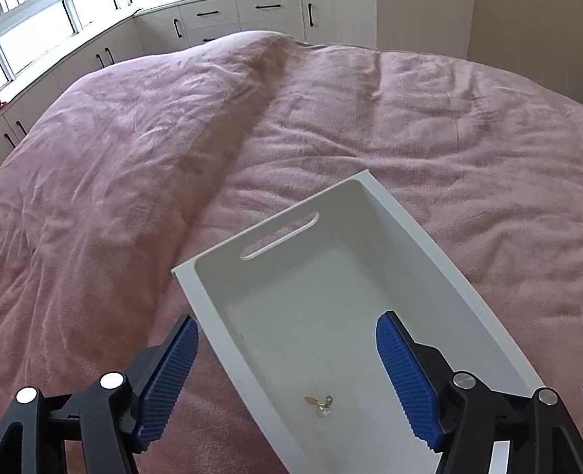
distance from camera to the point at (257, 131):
0.479 metres
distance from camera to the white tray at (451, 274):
0.221 metres
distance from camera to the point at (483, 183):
0.393 metres
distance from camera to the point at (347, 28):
1.308 metres
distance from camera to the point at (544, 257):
0.314 metres
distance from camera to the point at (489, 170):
0.408 metres
